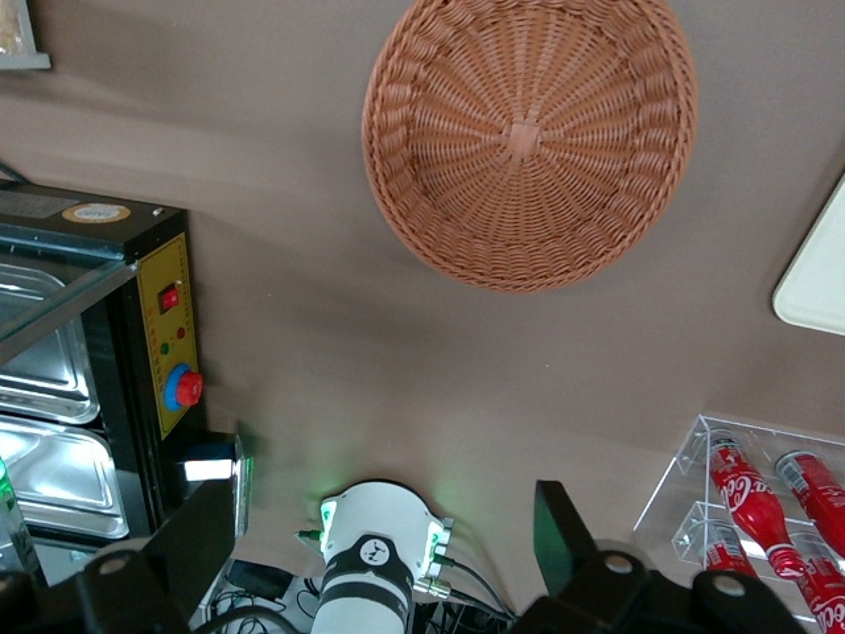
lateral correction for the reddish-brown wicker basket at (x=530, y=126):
right
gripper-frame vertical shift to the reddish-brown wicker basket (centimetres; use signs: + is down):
-18.5
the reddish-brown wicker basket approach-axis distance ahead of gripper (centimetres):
36.2
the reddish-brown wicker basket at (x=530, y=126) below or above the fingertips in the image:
above
